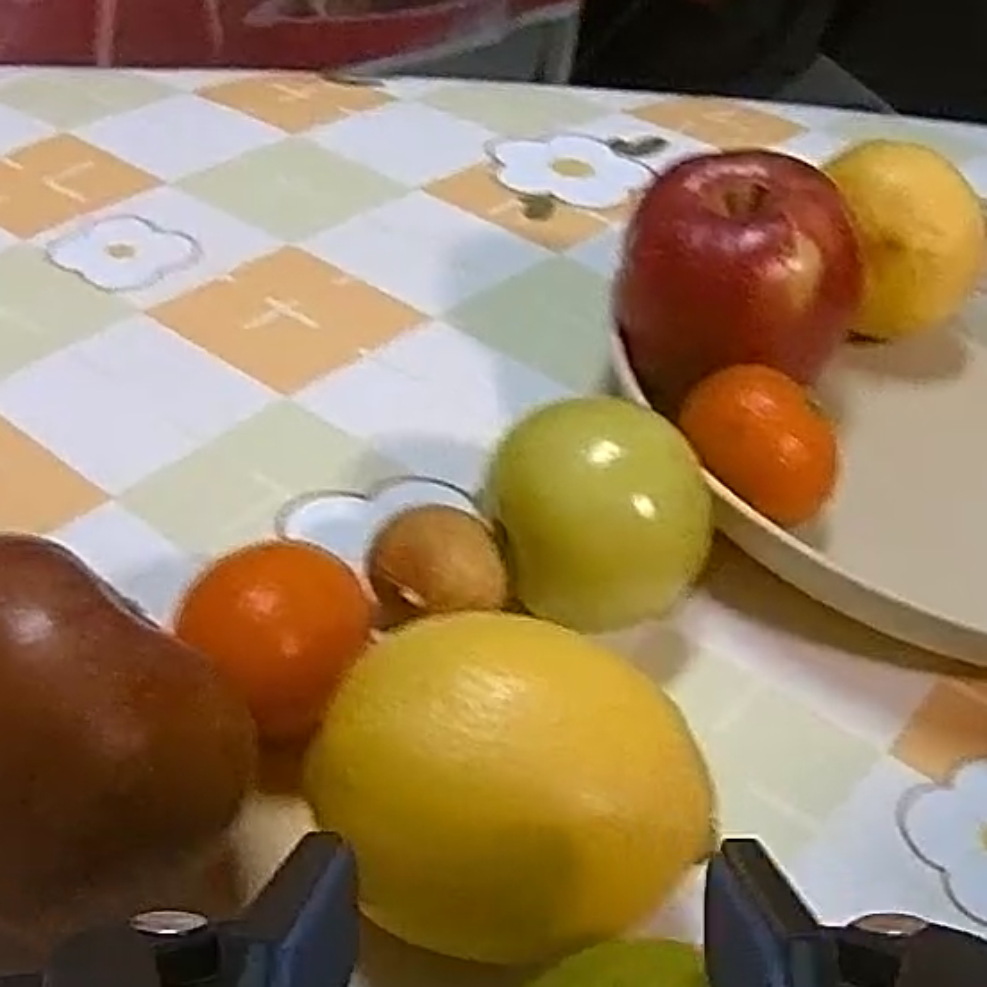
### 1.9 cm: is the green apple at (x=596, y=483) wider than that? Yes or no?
yes

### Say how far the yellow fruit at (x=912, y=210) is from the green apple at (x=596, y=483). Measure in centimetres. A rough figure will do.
14 cm

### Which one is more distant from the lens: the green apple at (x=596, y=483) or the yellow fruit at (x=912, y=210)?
the yellow fruit

